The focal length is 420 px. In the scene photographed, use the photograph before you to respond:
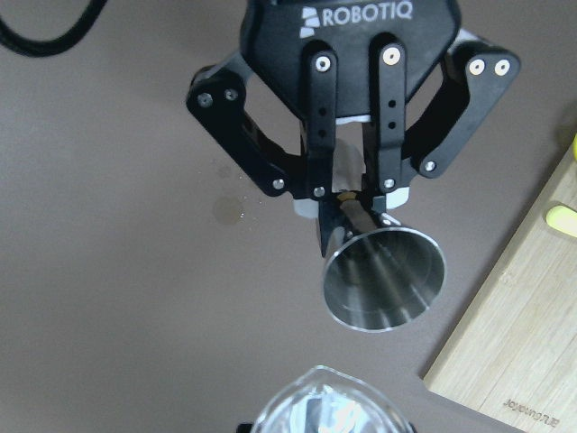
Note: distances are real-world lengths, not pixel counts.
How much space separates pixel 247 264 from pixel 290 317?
7.2 centimetres

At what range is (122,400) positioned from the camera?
0.45m

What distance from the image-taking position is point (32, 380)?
1.436ft

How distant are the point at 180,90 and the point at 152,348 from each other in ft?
0.86

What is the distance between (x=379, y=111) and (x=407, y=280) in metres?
0.07

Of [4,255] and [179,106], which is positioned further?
[4,255]

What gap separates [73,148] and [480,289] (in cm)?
42.0

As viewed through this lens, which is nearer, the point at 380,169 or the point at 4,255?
the point at 380,169

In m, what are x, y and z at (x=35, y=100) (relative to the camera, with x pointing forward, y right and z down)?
(0.372, -0.227, -0.102)

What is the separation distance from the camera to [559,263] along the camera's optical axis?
40.9 cm

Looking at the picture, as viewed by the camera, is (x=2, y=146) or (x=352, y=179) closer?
(x=352, y=179)

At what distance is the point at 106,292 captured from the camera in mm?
418

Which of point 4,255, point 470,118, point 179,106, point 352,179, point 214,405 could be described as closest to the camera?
point 470,118

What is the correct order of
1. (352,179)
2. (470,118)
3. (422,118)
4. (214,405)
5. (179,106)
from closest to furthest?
(470,118)
(422,118)
(352,179)
(179,106)
(214,405)

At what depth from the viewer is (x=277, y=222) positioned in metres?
0.41

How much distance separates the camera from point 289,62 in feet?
0.49

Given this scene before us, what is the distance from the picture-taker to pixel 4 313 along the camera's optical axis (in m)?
0.42

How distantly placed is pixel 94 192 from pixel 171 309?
13.8 centimetres

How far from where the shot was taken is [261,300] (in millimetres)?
426

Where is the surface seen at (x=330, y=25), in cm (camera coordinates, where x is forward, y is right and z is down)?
(14.2, 1.4, -6.5)

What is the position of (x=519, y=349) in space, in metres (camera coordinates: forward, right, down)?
(0.431, 0.238, 0.139)

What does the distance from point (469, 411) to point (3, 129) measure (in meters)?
0.56

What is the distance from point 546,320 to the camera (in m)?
0.42
